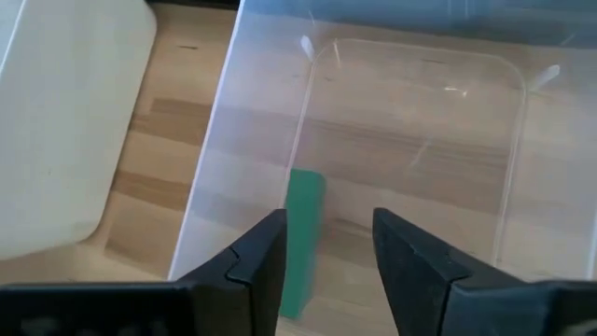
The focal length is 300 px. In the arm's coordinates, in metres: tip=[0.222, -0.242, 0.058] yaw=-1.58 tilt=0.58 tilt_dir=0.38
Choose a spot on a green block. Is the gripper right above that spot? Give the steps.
Green block: at (305, 194)
Spot straight below the gripper: (352, 220)
Error right in the image ≈ -0.021 m
Error up in the image ≈ 0.014 m
Image right, in the arm's axes = (cos(yaw), sin(yaw)) = (cos(-1.58), sin(-1.58)) = (-0.009, -1.000)
Image up, in the arm's axes = (-sin(yaw), cos(yaw)) = (1.000, -0.009)
Move = error right × image right + error up × image up = -0.021 × (-0.009, -1.000) + 0.014 × (1.000, -0.009) = (0.014, 0.021) m
Goal = tip + move = (0.222, -0.242) + (0.014, 0.021) = (0.236, -0.221) m
Distance to move = √(0.014² + 0.021²) = 0.025 m
Lined up (within 0.02 m)? 0.025 ≥ 0.02, so no
